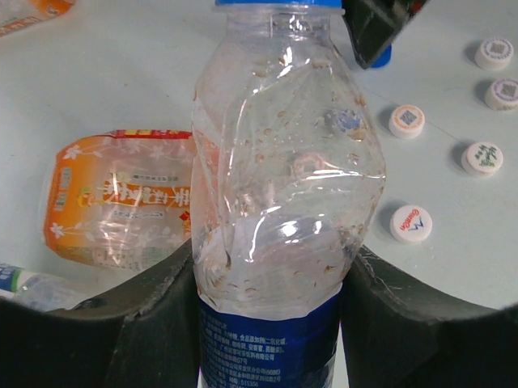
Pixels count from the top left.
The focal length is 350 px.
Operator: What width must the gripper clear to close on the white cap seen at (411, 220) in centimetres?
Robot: 3.2
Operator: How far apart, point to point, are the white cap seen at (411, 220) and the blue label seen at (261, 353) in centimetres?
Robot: 21.7
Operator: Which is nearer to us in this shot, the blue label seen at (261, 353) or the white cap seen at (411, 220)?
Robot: blue label
